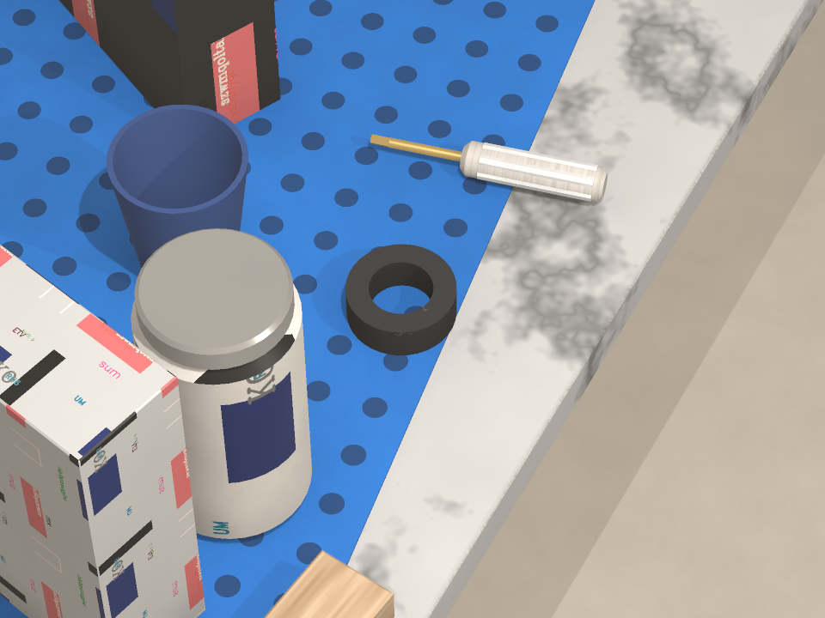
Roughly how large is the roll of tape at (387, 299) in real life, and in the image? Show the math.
Real size ≈ 5.4 cm
Endpoints: (346, 299), (456, 299)
Size in pixels = 456 - 346 = 110 px
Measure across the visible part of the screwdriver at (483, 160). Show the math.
Real size ≈ 12.5 cm
Endpoints: (370, 138), (605, 185)
Size in pixels = √((605 - 370)² + (185 - 138)²) = 240 px
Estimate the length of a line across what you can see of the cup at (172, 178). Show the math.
Real size ≈ 6.7 cm
Endpoints: (116, 199), (248, 152)
Size in pixels = √((248 - 116)² + (199 - 152)²) = 140 px
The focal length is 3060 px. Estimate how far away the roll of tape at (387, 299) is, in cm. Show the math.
Distance = focal length × real size / size in pixels = 3060 × 5.4 / 110 = 150.2 cm
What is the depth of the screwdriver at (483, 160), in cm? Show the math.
Distance = focal length × real size / size in pixels = 3060 × 12.5 / 240 = 159.4 cm
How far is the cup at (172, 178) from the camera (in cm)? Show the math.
Distance = focal length × real size / size in pixels = 3060 × 6.7 / 140 = 146.4 cm
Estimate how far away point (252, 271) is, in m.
1.350
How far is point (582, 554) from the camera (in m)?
2.196
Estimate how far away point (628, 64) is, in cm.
162.3
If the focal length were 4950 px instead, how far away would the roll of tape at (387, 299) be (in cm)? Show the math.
Distance = focal length × real size / size in pixels = 4950 × 5.4 / 110 = 243.0 cm
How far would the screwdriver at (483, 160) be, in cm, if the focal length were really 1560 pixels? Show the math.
Distance = focal length × real size / size in pixels = 1560 × 12.5 / 240 = 81.2 cm
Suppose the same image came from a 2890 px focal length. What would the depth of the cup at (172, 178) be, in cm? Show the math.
Distance = focal length × real size / size in pixels = 2890 × 6.7 / 140 = 138.3 cm
